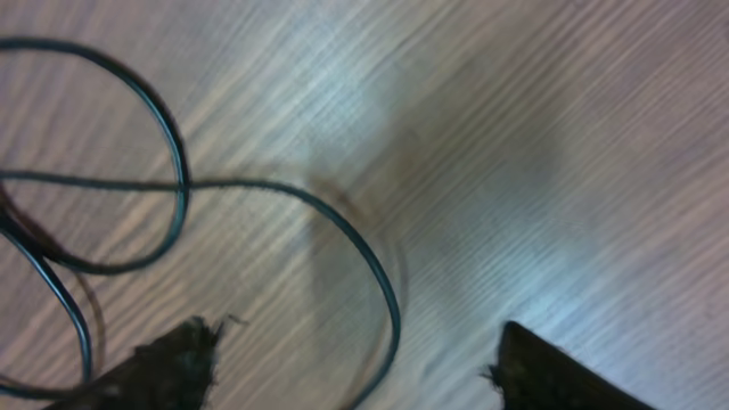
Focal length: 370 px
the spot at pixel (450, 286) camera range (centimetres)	17.7
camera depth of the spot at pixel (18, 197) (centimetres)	18.5
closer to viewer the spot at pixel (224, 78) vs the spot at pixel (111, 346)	spot at pixel (224, 78)
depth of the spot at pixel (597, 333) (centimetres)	17.6
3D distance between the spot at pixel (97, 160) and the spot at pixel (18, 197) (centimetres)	5.0
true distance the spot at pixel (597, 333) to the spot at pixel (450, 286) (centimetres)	7.5
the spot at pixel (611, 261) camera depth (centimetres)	16.7
